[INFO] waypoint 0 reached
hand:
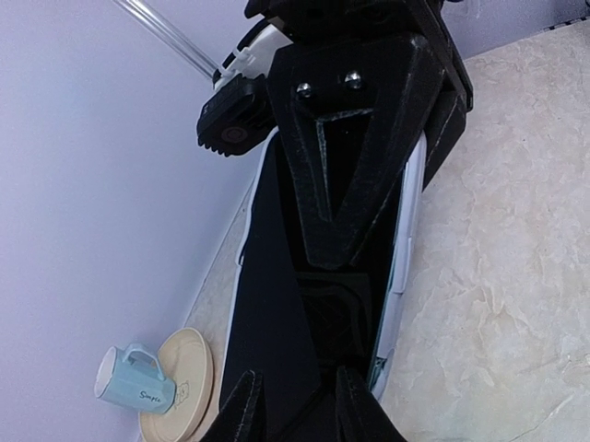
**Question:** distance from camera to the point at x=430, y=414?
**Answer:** 198 mm

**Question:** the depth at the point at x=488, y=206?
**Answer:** 264 mm

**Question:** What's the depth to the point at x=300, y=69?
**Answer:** 117 mm

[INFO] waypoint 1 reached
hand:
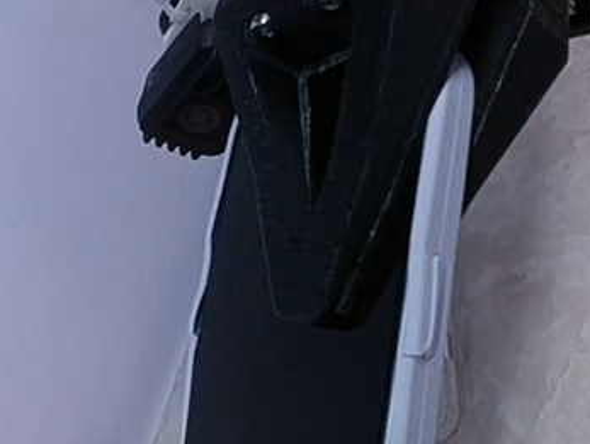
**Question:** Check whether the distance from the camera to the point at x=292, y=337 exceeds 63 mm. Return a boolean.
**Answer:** True

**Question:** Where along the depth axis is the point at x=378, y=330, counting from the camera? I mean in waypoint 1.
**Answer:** 106 mm

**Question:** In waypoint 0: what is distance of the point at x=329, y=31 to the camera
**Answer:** 108 mm

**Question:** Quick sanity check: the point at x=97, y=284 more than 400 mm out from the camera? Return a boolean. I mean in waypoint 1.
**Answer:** True

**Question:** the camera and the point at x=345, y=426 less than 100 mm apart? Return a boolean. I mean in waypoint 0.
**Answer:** True

